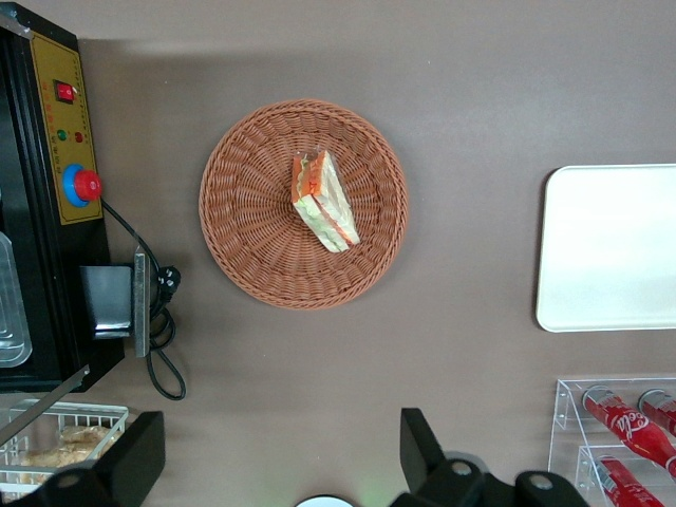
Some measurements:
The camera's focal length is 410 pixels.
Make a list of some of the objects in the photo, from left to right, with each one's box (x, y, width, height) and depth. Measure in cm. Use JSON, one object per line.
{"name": "clear plastic container", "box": [0, 232, 32, 136], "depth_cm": 53.5}
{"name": "white wire basket", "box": [0, 399, 129, 103], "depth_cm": 64.5}
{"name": "black electric machine", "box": [0, 2, 124, 390], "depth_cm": 50.3}
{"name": "round wicker basket", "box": [200, 99, 208, 210], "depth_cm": 61.5}
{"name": "wrapped sandwich", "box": [292, 150, 68, 102], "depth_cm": 49.0}
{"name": "white rectangular tray", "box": [537, 164, 139, 168], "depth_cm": 63.9}
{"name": "clear plastic bin", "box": [548, 377, 128, 130], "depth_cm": 70.6}
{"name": "red soda bottle", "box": [582, 386, 94, 94], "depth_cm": 59.5}

